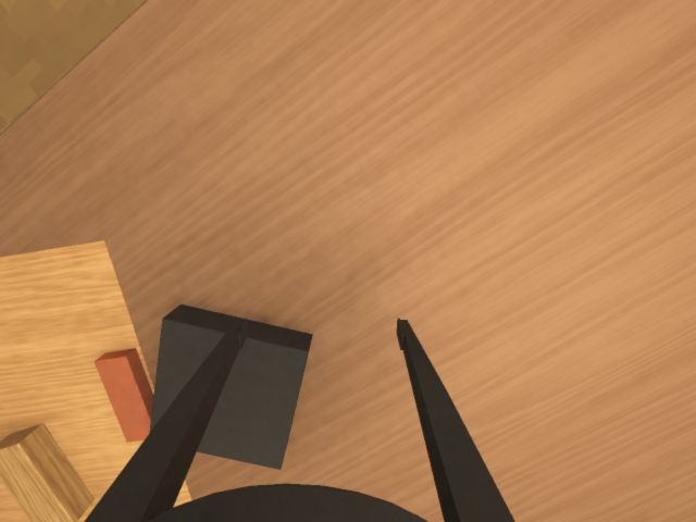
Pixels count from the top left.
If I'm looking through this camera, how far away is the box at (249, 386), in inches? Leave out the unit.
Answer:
8.6
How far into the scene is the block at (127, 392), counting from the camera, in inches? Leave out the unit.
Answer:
9.2
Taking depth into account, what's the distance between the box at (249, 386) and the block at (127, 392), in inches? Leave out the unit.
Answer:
3.4
